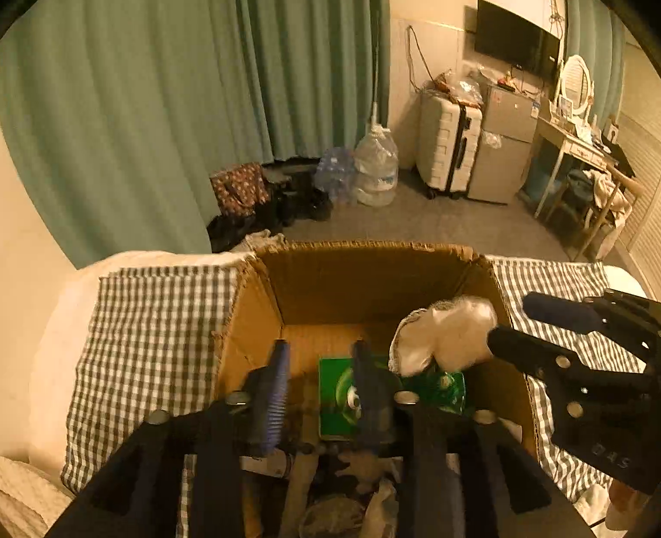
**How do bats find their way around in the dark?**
Most bats use echolocation, making high-pitched calls and listening for the echoes.

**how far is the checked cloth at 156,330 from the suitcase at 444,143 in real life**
1.515m

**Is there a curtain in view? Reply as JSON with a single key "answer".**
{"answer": "yes"}

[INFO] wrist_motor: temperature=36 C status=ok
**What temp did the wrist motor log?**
36 °C

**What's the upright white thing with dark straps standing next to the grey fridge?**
It's a suitcase.

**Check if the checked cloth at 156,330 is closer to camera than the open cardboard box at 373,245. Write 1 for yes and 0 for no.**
0

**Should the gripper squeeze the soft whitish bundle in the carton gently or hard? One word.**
Gently

